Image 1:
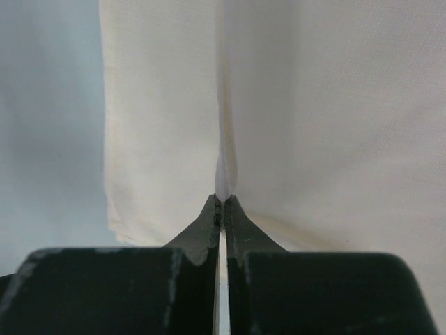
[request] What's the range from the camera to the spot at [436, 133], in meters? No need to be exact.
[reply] The spot at [436, 133] appears at a camera distance of 0.14 metres.
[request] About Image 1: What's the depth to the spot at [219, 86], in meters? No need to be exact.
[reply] Looking through the camera, the spot at [219, 86] is about 0.17 metres away.
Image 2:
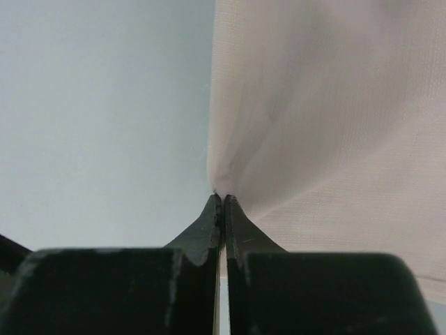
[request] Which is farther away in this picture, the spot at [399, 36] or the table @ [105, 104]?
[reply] In terms of distance to the camera, between the spot at [399, 36] and the table @ [105, 104] the larger belongs to the table @ [105, 104].
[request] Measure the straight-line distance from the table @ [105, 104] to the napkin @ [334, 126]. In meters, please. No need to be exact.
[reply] The Euclidean distance from the table @ [105, 104] to the napkin @ [334, 126] measures 0.13 metres.
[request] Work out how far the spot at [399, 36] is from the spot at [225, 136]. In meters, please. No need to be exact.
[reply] The vector from the spot at [399, 36] to the spot at [225, 136] has a length of 0.09 metres.
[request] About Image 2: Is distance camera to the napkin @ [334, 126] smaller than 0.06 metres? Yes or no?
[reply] no
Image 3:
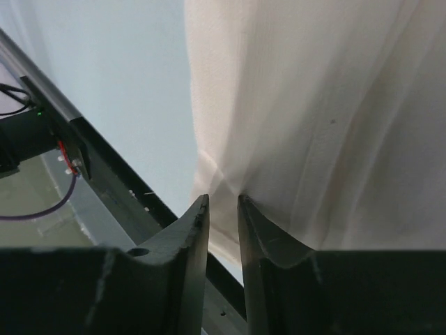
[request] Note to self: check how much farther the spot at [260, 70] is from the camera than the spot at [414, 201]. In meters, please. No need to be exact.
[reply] The depth of the spot at [260, 70] exceeds that of the spot at [414, 201] by 0.02 metres.
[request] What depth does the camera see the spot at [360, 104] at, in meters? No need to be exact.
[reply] From the lens, the spot at [360, 104] is about 0.08 metres away.
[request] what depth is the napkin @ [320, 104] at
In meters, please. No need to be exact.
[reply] The napkin @ [320, 104] appears at a camera distance of 0.10 metres.
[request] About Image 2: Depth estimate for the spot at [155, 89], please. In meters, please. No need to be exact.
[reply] The range from the camera to the spot at [155, 89] is 0.14 metres.
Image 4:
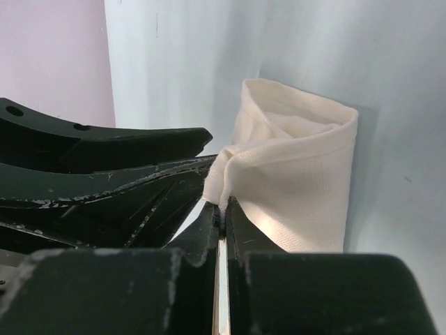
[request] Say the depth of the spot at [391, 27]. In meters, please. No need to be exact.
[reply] From where the picture was taken, the spot at [391, 27] is about 0.11 metres away.
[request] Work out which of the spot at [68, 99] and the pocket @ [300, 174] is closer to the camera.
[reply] Between the spot at [68, 99] and the pocket @ [300, 174], the one more in the foreground is the pocket @ [300, 174].
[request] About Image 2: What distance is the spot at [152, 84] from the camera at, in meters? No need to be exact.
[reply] The camera is separated from the spot at [152, 84] by 0.14 metres.
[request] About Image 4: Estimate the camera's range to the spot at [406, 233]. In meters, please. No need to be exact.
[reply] From the lens, the spot at [406, 233] is about 0.12 metres away.
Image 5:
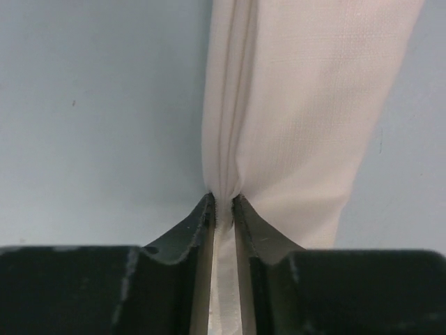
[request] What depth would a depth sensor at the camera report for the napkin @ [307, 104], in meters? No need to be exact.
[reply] Along the camera's viewing axis, the napkin @ [307, 104] is 0.14 metres out.
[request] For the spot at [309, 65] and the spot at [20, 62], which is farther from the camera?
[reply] Of the spot at [309, 65] and the spot at [20, 62], the more remote from the camera is the spot at [309, 65].
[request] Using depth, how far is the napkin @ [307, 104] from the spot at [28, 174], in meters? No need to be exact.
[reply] A straight line from the napkin @ [307, 104] to the spot at [28, 174] would be 0.14 metres long.
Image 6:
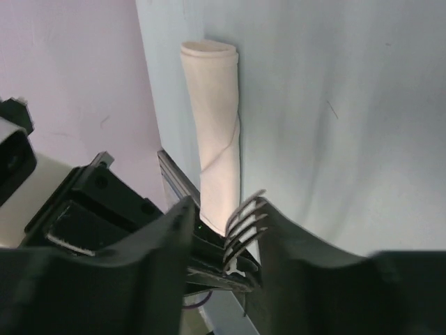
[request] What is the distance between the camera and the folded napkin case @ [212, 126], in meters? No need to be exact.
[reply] The camera depth at the folded napkin case @ [212, 126] is 0.33 metres.
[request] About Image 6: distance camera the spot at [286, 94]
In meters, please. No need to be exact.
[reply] The camera depth at the spot at [286, 94] is 0.23 metres.
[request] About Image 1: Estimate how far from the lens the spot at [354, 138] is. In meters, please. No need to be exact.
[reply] The camera's distance to the spot at [354, 138] comes out to 0.16 metres.
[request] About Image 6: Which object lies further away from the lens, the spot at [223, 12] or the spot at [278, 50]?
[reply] Depth comparison of the spot at [223, 12] and the spot at [278, 50]: the farther is the spot at [223, 12].
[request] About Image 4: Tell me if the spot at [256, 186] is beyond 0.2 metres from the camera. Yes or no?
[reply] no
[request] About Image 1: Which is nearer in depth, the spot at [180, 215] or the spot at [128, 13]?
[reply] The spot at [180, 215] and the spot at [128, 13] differ in depth, and the closer of them is the spot at [128, 13].
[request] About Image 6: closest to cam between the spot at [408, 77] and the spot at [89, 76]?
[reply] Of the two, the spot at [408, 77] and the spot at [89, 76], the one nearest the camera is the spot at [408, 77].
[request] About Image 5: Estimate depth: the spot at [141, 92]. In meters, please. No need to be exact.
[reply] The estimated depth of the spot at [141, 92] from the camera is 0.12 metres.
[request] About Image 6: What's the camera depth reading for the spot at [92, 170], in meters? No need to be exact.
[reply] The depth of the spot at [92, 170] is 0.17 metres.
